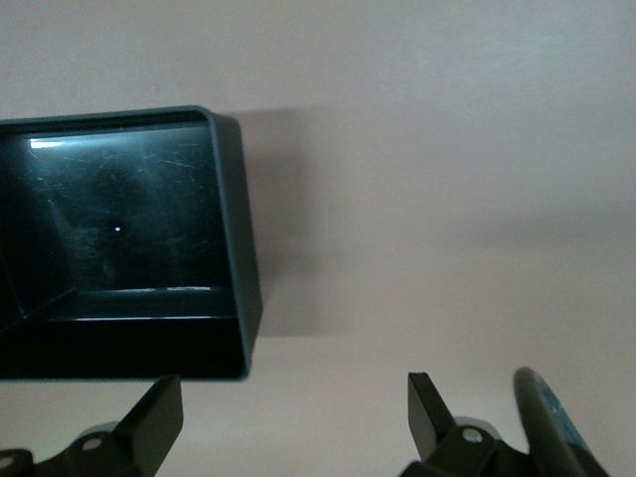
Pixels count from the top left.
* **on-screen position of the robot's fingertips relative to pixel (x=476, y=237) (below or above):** Below
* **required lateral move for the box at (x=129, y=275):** Left
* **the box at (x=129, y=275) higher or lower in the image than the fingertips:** Higher
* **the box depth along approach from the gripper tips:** 27 cm
